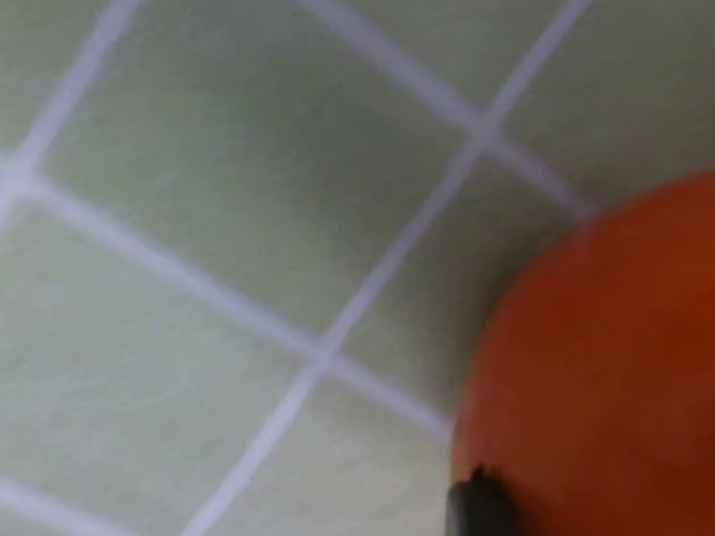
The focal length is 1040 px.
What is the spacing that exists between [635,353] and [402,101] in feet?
0.146

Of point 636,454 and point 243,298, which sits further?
point 243,298

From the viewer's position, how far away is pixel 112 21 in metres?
0.118

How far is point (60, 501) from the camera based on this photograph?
0.137 metres

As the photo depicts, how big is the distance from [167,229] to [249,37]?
0.026m

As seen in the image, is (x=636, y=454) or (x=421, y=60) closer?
(x=636, y=454)

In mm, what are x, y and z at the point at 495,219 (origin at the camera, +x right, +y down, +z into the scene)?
(19, -7, 145)

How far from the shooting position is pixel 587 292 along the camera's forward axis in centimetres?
11.8

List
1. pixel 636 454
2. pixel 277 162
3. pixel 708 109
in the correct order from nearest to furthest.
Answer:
pixel 636 454 → pixel 277 162 → pixel 708 109

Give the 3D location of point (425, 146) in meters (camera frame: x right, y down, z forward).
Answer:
(0.009, -0.016, 0.138)

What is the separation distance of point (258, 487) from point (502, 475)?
4.2 centimetres

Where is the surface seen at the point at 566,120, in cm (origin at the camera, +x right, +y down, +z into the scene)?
(2.8, -2.0, 14.4)

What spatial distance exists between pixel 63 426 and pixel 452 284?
56mm

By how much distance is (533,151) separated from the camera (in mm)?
144

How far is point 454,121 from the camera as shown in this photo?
0.453ft

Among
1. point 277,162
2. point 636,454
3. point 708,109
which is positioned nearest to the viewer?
point 636,454

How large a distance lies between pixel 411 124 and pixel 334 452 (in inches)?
1.91

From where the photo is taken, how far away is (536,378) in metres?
0.118

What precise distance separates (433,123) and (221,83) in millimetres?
29

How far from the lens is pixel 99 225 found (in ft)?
0.413

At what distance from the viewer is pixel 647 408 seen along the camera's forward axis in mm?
111

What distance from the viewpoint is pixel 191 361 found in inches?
5.37
